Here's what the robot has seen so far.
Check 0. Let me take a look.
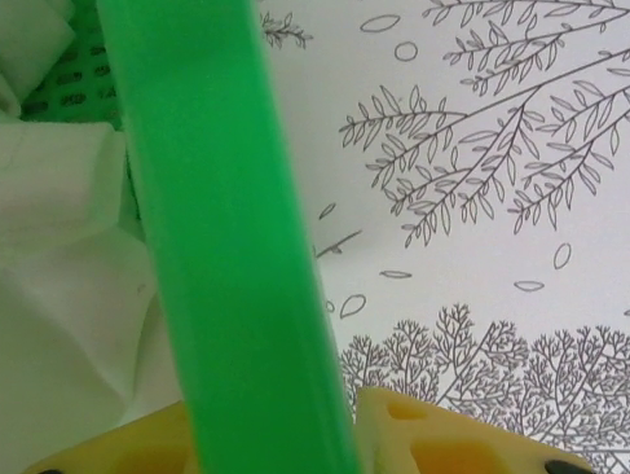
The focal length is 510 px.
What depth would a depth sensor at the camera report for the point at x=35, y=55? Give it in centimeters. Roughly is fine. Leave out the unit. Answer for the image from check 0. 13
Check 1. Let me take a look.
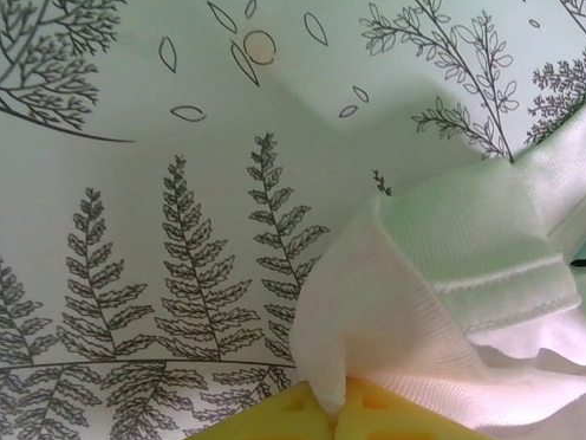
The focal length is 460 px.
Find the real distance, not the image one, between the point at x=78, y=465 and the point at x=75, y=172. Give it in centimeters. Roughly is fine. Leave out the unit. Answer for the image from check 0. 4
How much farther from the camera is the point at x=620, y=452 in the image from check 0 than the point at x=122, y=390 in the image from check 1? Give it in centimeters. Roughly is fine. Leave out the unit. 5
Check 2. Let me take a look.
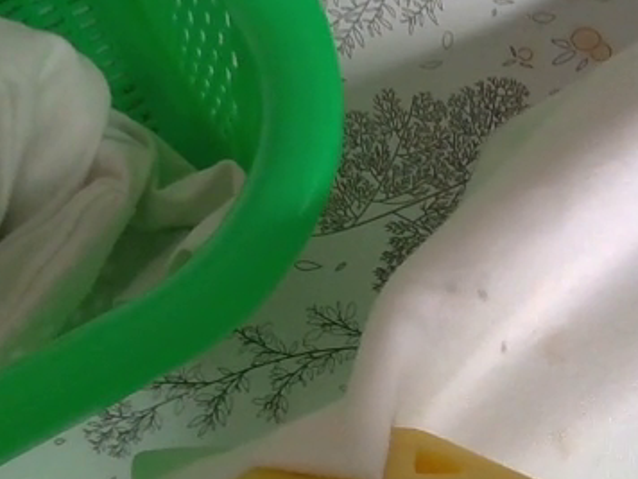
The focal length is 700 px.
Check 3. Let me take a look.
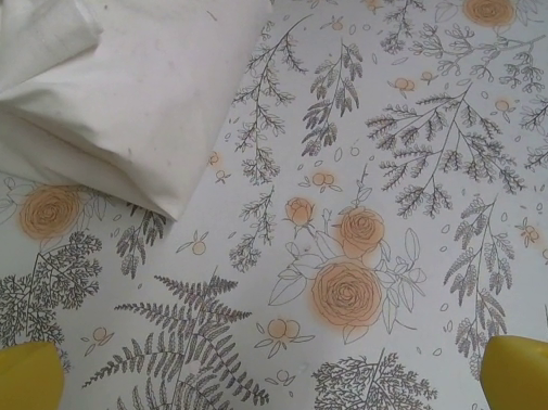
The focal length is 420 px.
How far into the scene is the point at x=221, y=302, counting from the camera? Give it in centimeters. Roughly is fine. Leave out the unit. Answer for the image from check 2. 14
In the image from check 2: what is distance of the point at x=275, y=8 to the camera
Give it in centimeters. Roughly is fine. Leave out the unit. 16
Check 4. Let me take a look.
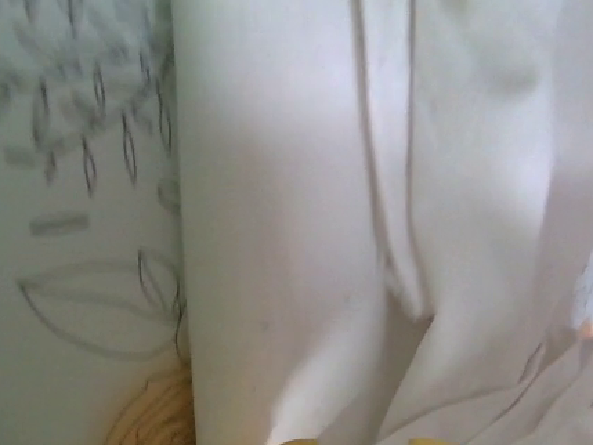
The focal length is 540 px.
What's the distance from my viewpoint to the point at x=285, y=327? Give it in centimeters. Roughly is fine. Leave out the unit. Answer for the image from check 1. 11
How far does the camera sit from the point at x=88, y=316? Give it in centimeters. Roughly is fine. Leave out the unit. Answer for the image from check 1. 9
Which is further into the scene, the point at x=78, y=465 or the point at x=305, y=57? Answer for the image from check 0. point at x=305, y=57
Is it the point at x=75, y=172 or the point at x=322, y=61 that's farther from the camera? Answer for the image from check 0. point at x=322, y=61
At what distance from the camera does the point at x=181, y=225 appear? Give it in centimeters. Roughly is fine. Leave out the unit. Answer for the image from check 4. 9
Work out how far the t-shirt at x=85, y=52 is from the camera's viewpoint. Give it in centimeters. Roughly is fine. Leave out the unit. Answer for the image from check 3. 21
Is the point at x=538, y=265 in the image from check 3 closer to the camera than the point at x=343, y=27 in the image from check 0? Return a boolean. False
